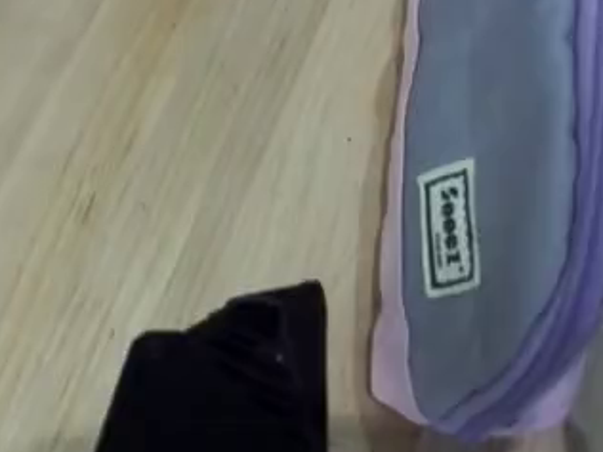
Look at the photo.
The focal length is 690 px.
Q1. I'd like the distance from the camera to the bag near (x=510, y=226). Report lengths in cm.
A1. 18.6

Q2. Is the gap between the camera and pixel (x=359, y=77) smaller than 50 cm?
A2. Yes

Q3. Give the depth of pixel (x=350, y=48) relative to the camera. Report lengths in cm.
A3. 29.7

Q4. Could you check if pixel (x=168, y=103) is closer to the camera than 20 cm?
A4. No

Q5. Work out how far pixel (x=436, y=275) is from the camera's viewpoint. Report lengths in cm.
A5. 20.8

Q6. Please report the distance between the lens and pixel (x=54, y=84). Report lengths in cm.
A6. 29.0

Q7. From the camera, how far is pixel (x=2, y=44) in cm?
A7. 29.7

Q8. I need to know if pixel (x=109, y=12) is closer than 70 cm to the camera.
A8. Yes

